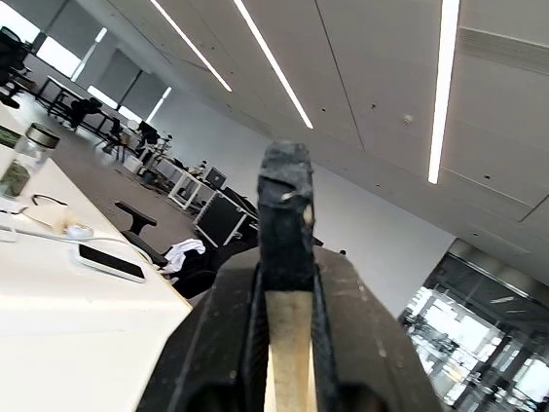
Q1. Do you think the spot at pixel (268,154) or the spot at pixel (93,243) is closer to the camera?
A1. spot at pixel (268,154)

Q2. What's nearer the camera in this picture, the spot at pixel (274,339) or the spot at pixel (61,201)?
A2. spot at pixel (274,339)

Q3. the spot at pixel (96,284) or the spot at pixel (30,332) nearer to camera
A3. spot at pixel (30,332)

